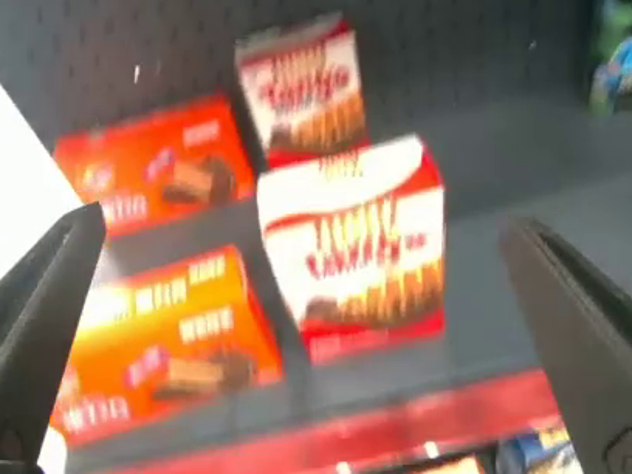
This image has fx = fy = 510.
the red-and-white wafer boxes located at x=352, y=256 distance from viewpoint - 30cm
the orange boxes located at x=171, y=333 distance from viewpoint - 30cm
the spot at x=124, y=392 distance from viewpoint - 33cm
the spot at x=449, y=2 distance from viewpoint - 47cm
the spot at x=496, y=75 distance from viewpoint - 53cm
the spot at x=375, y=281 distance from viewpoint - 32cm
